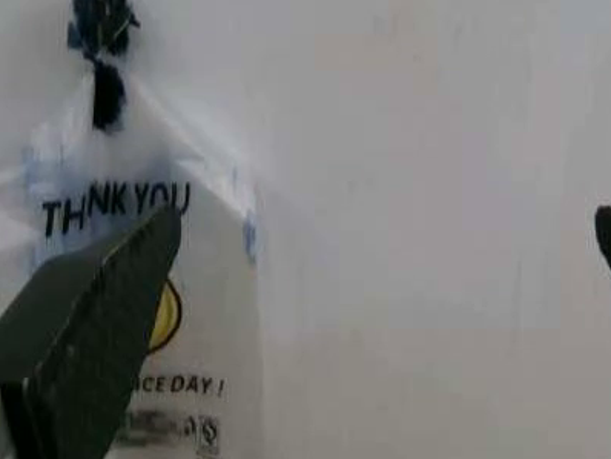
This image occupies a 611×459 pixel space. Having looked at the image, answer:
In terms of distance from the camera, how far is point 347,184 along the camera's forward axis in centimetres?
48.5

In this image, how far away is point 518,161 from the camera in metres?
0.468

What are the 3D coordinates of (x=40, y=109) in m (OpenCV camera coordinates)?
(-0.259, -0.089, 0.498)

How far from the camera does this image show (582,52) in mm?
445

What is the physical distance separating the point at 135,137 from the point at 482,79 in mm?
333

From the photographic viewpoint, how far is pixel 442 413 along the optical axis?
1.705 feet

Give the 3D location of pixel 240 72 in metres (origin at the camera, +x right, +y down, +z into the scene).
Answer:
(-0.061, -0.112, 0.474)

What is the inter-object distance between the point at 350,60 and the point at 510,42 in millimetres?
150

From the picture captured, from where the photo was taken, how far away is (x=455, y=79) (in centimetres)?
45.9

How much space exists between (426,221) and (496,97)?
0.111 metres

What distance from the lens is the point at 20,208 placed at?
0.449 meters

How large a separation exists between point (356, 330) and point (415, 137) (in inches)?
6.23

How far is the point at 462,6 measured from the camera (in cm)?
44.7

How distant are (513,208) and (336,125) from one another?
184 millimetres

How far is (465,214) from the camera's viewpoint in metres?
0.481

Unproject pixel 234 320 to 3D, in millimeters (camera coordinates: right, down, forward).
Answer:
(-63, 61, 455)

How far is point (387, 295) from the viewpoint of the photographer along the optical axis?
0.501 metres

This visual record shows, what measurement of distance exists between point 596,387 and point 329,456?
28.7 cm
